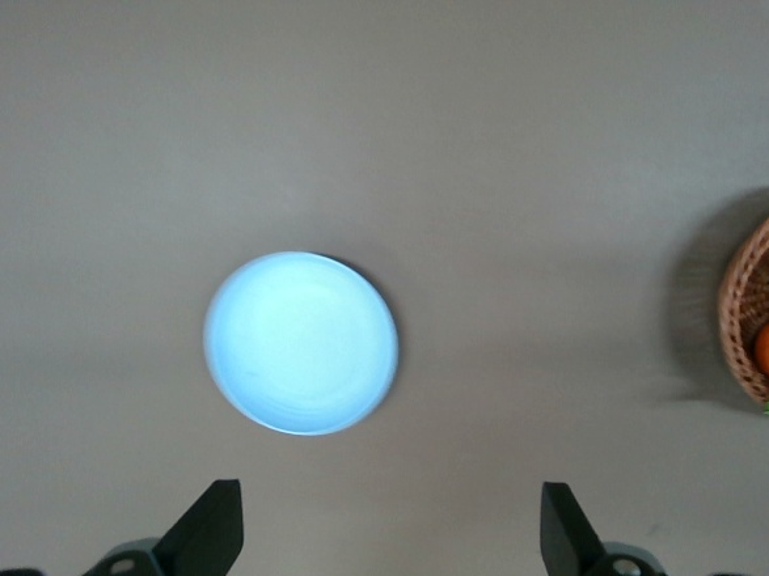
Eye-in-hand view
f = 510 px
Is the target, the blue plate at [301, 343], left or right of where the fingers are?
Left.
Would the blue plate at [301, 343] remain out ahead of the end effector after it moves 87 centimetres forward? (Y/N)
N.
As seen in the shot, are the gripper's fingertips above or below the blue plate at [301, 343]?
Below.
